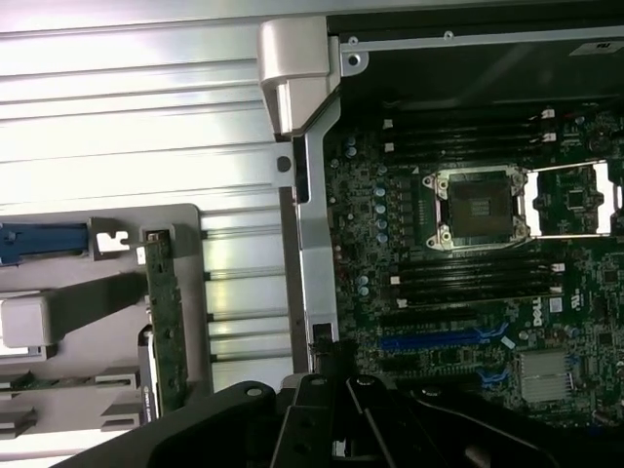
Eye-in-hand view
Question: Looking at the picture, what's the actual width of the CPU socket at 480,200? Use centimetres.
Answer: around 8.2 cm

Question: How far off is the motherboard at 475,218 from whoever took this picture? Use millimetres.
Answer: around 349 mm

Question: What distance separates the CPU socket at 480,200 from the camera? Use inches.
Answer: around 13.7 in

